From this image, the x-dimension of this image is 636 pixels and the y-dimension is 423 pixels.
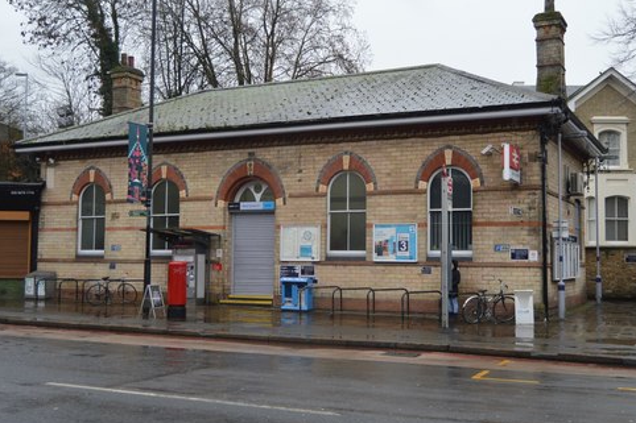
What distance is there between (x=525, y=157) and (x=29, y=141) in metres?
16.9

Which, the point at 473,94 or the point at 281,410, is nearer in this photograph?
the point at 281,410

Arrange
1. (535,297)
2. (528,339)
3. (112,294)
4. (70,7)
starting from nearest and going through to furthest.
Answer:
(528,339) → (535,297) → (112,294) → (70,7)

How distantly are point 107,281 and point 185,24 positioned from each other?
20705 millimetres

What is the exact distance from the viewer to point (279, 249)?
21.1 metres

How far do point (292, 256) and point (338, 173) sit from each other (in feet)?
9.21

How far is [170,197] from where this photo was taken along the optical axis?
2329cm

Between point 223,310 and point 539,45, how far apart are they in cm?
1291

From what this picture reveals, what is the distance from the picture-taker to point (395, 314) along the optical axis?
19.2 m

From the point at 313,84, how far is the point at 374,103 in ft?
14.4

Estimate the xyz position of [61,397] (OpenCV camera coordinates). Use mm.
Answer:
(-3100, 2247, 8629)

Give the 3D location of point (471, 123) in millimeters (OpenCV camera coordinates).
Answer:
(4060, -2335, 18553)

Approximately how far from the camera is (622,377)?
11.0 meters

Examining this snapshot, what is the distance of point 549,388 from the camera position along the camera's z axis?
9.82 metres

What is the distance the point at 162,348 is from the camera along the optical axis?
13.8 metres

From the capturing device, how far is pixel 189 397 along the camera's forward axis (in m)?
8.70

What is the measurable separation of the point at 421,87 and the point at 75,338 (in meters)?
11.8

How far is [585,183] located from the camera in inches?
967

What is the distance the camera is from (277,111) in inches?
868

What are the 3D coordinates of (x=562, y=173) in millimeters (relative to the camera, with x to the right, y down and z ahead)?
(7281, -1139, 20859)

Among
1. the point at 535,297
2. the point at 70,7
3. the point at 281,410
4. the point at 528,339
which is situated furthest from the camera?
the point at 70,7

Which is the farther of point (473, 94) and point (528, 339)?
point (473, 94)
